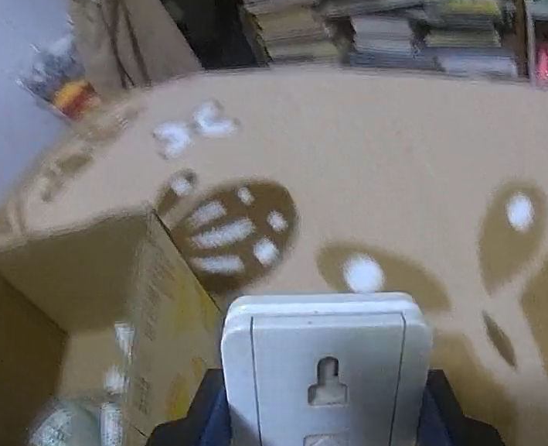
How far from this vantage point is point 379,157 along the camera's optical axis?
0.386 metres

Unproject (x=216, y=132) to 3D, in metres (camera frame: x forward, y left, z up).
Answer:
(0.491, 0.060, 0.095)

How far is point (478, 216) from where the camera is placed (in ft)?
1.022

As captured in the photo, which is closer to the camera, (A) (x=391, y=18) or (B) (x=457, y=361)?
(B) (x=457, y=361)

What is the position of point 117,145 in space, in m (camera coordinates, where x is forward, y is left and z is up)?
(0.560, 0.192, 0.097)

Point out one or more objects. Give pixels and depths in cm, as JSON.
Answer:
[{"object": "white remote", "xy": [326, 427], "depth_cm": 10.3}]

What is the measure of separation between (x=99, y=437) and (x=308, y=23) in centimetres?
108.8

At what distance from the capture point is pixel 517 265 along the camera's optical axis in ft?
0.899

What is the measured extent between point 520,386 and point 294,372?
18.8 centimetres

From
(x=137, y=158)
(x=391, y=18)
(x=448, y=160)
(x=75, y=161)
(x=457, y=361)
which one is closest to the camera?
(x=457, y=361)

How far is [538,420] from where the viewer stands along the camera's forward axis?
0.680 feet

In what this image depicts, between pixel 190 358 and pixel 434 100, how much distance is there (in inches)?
12.72

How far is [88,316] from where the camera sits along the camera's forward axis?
0.331 meters

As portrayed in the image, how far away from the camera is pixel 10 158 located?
1.243 m

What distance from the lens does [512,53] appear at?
972mm

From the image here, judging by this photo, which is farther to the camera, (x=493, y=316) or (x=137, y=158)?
(x=137, y=158)

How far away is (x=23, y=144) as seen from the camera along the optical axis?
1269mm

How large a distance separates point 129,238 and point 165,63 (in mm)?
1090
